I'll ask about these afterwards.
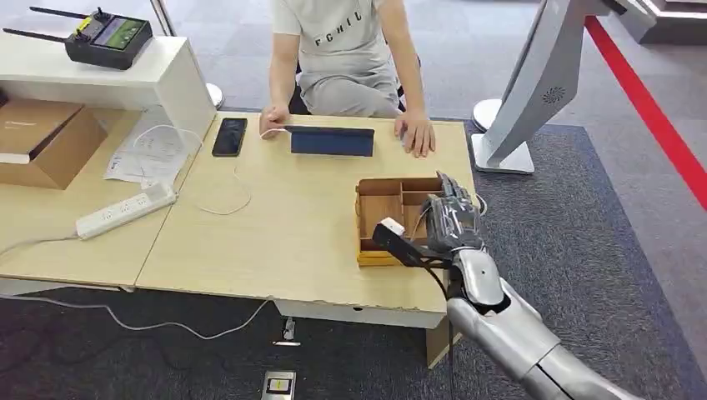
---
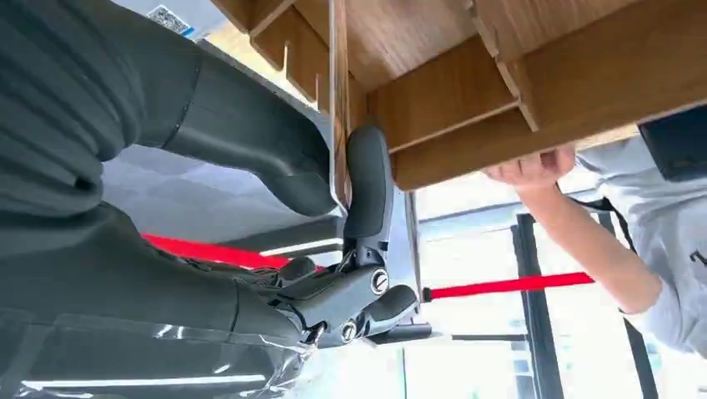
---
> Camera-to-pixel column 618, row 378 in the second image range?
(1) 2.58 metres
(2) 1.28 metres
1
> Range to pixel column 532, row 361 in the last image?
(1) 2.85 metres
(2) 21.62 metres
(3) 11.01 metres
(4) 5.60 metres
1
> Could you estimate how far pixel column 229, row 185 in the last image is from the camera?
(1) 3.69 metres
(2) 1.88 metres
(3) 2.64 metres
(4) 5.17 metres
3
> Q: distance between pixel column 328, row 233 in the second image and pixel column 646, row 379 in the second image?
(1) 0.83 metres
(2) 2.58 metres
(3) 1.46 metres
2
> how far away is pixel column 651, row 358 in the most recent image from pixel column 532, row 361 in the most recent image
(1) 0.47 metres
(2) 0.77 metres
2
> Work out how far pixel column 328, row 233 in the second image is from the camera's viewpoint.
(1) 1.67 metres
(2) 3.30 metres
2
